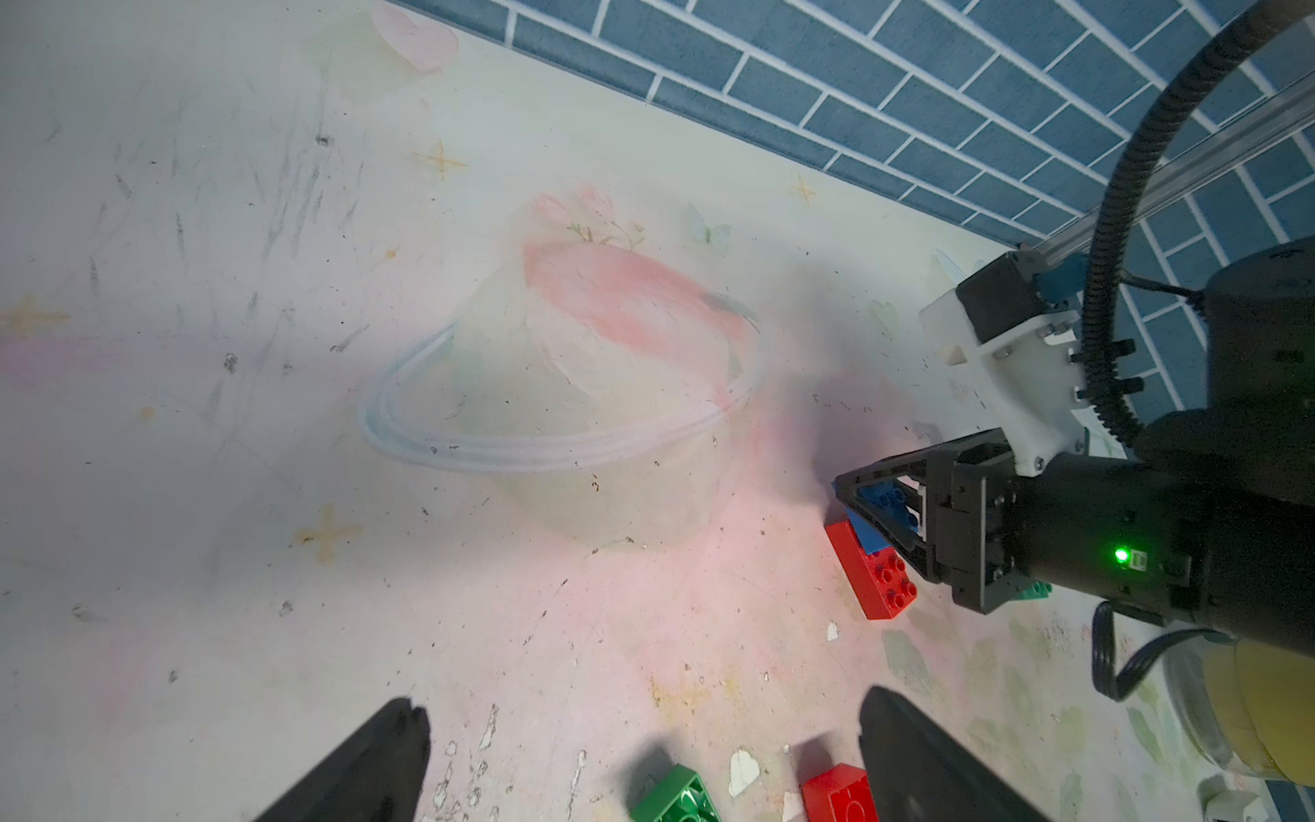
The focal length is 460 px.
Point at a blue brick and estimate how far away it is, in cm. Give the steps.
Position in the image: (555, 46)
Edges: (515, 31), (649, 84)
Span in the image = √((649 - 515)² + (84 - 31)²) = 144 px
True span ≈ 11.1 cm
Depth = focal length × true span / span in the image = 460 × 11.1 / 144 = 35.5 cm
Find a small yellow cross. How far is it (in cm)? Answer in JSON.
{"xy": [308, 535], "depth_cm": 19.5}
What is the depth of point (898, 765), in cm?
7.6
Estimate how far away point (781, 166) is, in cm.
43.0
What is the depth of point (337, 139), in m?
0.26
